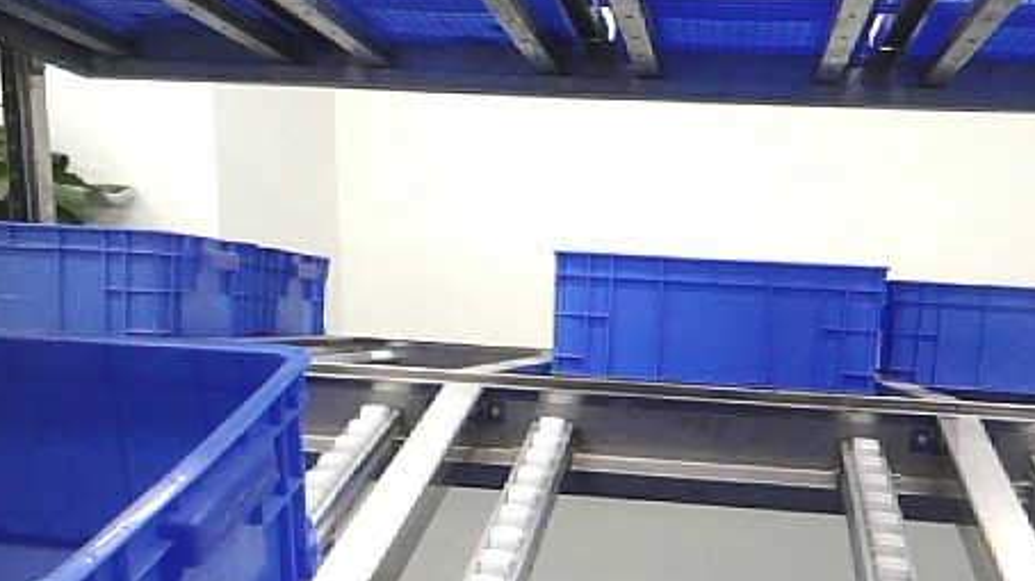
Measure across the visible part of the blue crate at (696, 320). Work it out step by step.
Actual size ≈ 42.5 cm
Edge pixels: (557, 315), (878, 330)
Size in the image = √((878 - 557)² + (330 - 315)²) = 321 px
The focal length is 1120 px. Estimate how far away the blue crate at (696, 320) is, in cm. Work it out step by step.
Depth = focal length · actual size / size in the image = 1120 · 42.5 / 321 = 148.3 cm
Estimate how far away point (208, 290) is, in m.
1.630
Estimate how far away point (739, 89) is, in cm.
206.3
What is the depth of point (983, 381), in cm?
181.1
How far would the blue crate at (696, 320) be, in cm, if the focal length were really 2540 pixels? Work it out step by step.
Depth = focal length · actual size / size in the image = 2540 · 42.5 / 321 = 336.3 cm
